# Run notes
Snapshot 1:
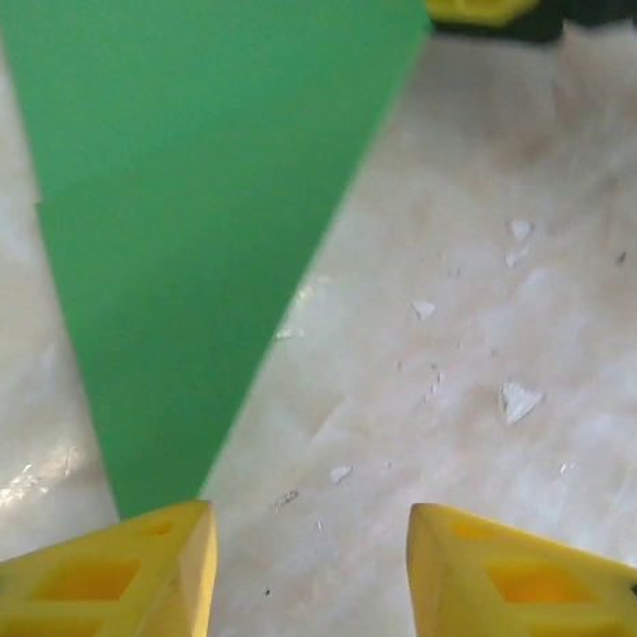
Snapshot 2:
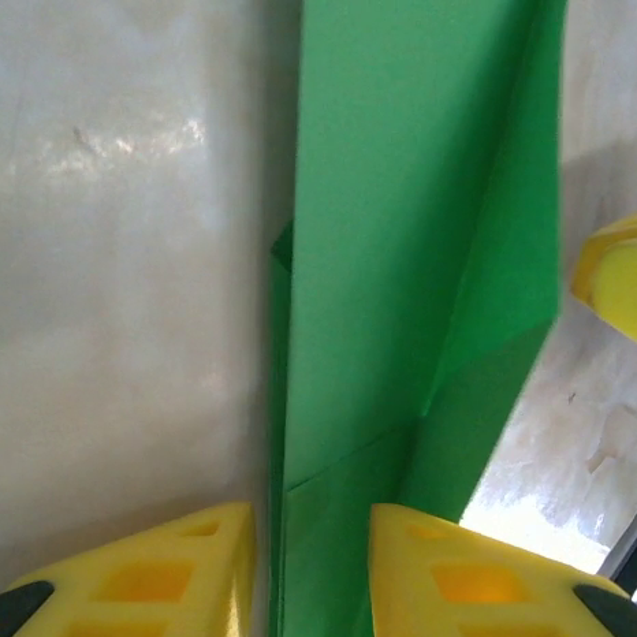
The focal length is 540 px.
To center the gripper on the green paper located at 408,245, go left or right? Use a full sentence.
The green paper located at 408,245 is positioned to the gripper's right.

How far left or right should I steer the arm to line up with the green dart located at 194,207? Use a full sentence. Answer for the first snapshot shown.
The side offset from the fingertips to the green dart located at 194,207 works out to 3.2 centimeters to the left.

